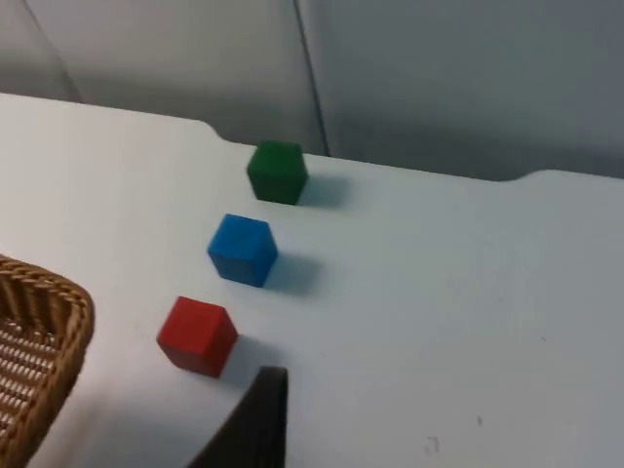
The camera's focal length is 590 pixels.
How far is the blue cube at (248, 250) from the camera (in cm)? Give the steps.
Physical size ≈ 6.9 cm
Edge pixels: (212, 241), (275, 258)
Size in the image = √((275 − 212)² + (258 − 241)²) = 65 px
Depth = focal length × physical size / size in the image = 590 × 6.9 / 65 = 62.6 cm
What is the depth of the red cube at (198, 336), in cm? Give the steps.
Physical size ≈ 6.7 cm
Edge pixels: (165, 321), (230, 351)
Size in the image = √((230 − 165)² + (351 − 321)²) = 72 px
Depth = focal length × physical size / size in the image = 590 × 6.7 / 72 = 54.9 cm
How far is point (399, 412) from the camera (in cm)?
51.4
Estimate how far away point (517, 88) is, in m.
0.626
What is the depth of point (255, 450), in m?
0.084
